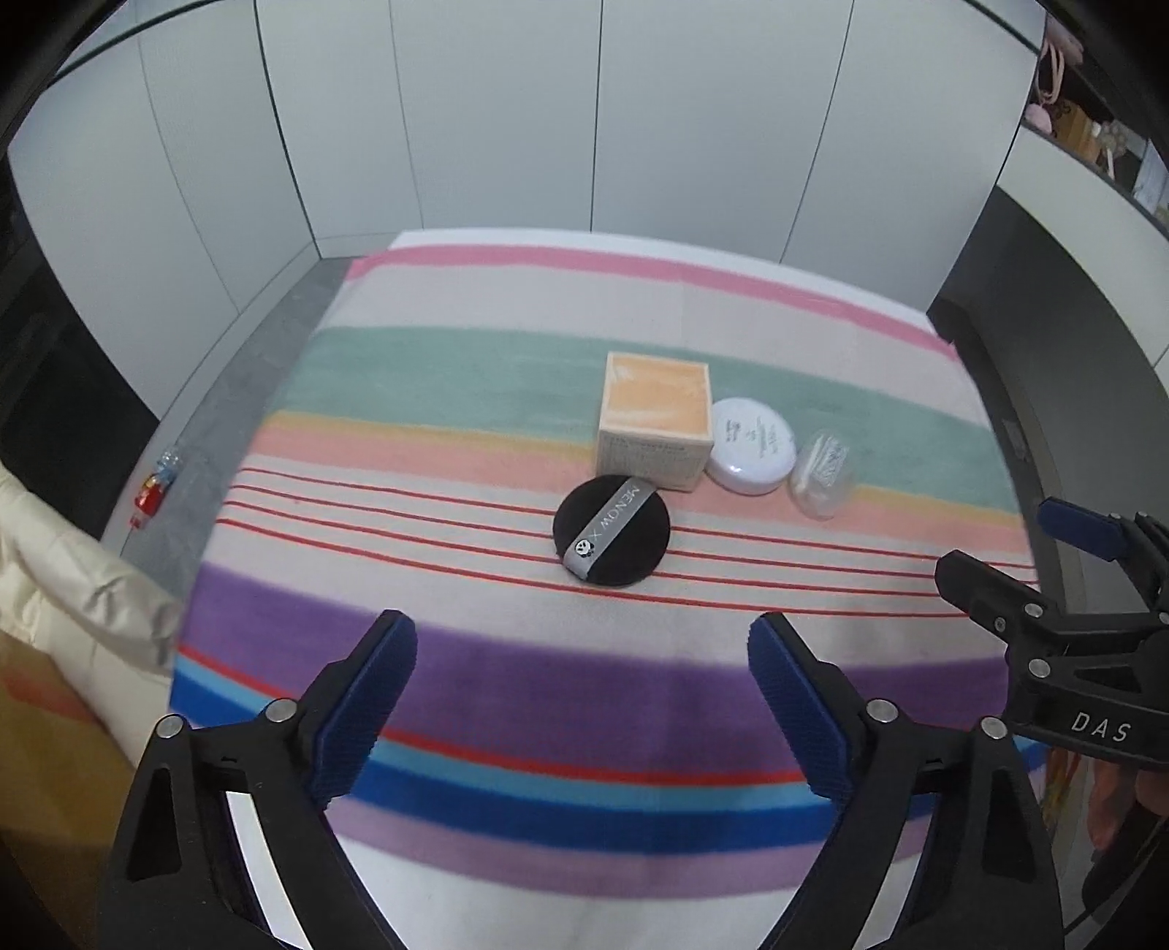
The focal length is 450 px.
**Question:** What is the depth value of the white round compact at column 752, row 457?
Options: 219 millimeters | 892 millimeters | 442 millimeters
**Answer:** 219 millimeters

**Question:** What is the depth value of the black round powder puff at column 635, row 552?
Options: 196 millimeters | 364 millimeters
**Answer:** 196 millimeters

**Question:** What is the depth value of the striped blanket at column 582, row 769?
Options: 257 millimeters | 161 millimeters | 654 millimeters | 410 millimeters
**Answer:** 161 millimeters

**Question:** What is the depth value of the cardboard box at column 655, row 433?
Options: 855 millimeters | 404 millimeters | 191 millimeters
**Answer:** 191 millimeters

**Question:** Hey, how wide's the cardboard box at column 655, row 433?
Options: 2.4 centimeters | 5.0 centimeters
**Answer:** 5.0 centimeters

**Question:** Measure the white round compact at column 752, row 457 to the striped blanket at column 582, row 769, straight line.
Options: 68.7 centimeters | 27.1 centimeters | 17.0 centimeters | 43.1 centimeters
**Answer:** 17.0 centimeters

